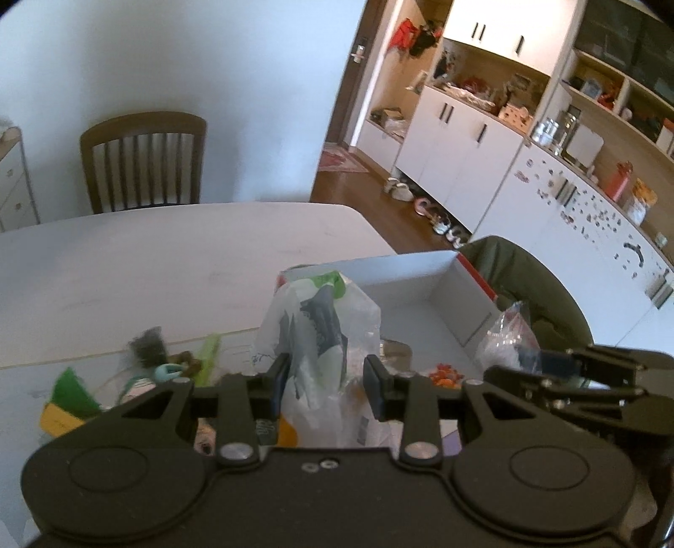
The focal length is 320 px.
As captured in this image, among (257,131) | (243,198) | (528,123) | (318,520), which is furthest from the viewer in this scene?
(528,123)

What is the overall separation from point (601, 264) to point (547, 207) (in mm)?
469

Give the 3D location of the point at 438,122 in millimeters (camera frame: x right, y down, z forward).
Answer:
(817, -1261, 2066)

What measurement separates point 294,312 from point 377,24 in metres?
3.234

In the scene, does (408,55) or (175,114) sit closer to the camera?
(175,114)

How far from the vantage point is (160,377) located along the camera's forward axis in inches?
10.89

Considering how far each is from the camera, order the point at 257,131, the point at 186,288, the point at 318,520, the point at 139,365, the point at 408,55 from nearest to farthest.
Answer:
the point at 318,520, the point at 139,365, the point at 186,288, the point at 257,131, the point at 408,55

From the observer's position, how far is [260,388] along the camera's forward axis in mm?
105

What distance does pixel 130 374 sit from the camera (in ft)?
0.964

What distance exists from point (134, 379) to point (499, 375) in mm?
334

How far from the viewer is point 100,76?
25.75 inches

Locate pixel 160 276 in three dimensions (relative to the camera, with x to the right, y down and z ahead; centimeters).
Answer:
(-24.4, -1.5, 40.3)

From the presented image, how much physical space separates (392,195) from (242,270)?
2.273 meters

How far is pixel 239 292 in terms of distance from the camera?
424 millimetres

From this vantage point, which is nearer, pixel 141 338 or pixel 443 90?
pixel 141 338

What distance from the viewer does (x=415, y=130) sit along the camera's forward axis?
2275mm

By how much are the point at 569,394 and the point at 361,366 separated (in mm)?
115

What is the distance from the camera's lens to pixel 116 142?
0.797 meters

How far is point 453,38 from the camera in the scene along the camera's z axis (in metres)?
1.679

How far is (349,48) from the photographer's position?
0.995 m

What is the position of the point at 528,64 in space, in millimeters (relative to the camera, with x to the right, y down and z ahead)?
(1228, -1391, 1292)

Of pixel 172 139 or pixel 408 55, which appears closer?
pixel 172 139
